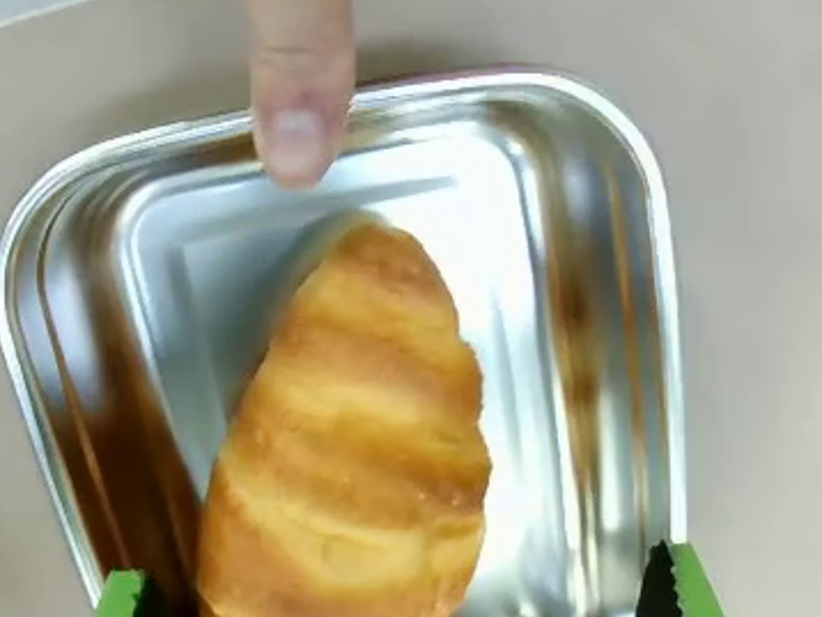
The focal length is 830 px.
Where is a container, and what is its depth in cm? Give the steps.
Position in the image: (605, 209)
Opposite edges: (61, 527), (682, 412)
Size in pixels = √((682 - 61)² + (527 - 412)²) = 632 px
Real size ≈ 12.9 cm
Distance = focal length × real size / size in pixels = 830 × 12.9 / 632 = 16.9 cm
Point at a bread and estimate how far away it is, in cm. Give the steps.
Position in the image: (340, 473)
Opposite edges: (221, 452), (481, 547)
Size in pixels = √((481 - 221)² + (547 - 452)²) = 277 px
Real size ≈ 6.3 cm
Distance = focal length × real size / size in pixels = 830 × 6.3 / 277 = 18.9 cm
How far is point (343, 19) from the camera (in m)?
0.124
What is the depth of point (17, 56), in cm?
18.2
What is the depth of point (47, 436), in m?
0.157
